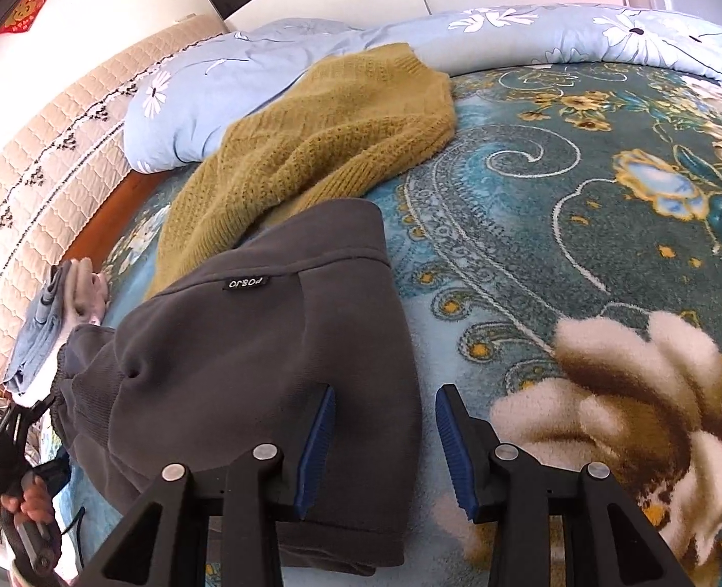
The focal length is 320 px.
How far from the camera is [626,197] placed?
13.8cm

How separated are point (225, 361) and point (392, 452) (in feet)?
0.297

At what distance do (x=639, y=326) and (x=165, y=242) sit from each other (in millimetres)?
435

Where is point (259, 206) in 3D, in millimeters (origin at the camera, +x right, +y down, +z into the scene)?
(-95, -81, 275)

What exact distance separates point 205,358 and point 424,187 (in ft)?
0.620

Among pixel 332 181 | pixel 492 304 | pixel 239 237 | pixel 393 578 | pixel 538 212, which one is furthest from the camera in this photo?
pixel 239 237

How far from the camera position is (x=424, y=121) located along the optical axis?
244 mm

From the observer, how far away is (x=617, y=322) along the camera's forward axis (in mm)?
105

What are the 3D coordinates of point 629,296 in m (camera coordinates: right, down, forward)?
(0.125, 0.000, 0.108)

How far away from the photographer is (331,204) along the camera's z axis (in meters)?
0.191

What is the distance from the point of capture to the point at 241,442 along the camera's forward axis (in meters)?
0.117

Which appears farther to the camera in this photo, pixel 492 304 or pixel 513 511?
pixel 492 304

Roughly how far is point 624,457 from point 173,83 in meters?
1.084

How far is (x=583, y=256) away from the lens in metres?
0.133

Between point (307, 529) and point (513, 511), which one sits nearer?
point (513, 511)

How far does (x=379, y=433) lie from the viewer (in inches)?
4.47

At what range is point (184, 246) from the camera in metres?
0.313

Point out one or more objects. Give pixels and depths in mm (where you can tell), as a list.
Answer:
- bare blanket (582, 203): 152 mm
- mustard knitted sweater (324, 136): 261 mm
- light blue flowered quilt (223, 85): 610 mm
- quilted headboard (32, 167)
